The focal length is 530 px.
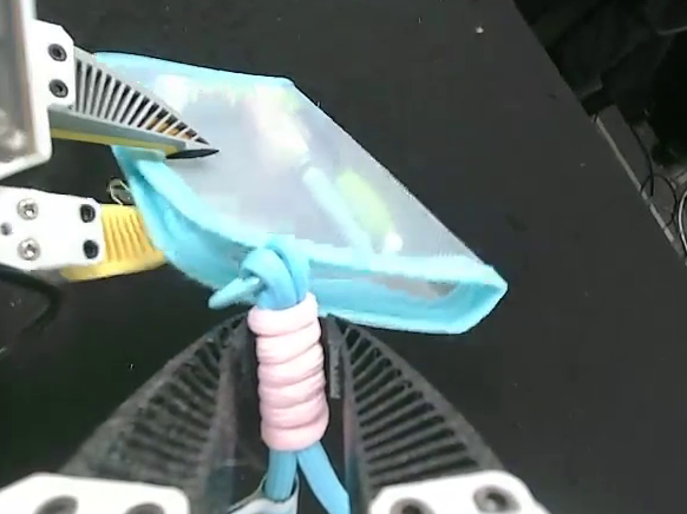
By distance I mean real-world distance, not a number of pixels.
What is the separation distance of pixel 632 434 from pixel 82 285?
1.202 ft

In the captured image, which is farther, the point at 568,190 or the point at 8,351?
the point at 568,190

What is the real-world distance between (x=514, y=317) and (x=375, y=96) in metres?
0.181

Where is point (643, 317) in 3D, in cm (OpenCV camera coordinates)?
(22.3, 4.5, 41.0)

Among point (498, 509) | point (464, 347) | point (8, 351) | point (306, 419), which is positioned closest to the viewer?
point (498, 509)

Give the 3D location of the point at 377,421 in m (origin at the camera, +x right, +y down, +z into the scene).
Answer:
(0.006, 0.029, 0.097)

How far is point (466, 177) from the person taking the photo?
387mm

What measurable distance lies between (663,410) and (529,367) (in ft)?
0.377

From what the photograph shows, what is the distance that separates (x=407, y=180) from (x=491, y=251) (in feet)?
0.253

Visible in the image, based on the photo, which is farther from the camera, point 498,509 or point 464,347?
point 464,347

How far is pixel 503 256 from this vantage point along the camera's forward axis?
381 mm

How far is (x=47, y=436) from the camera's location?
0.850 feet

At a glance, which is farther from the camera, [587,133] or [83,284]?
[587,133]

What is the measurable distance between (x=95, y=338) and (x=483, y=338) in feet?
0.774

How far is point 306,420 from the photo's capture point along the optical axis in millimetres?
125

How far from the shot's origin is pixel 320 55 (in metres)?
0.368

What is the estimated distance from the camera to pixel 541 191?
40.7 centimetres

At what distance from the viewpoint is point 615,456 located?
0.370 metres

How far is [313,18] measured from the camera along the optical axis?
373mm

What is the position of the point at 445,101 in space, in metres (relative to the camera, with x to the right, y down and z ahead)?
(0.076, -0.115, 0.398)

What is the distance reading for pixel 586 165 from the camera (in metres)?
0.430

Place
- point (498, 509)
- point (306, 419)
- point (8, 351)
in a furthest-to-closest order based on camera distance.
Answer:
1. point (8, 351)
2. point (306, 419)
3. point (498, 509)
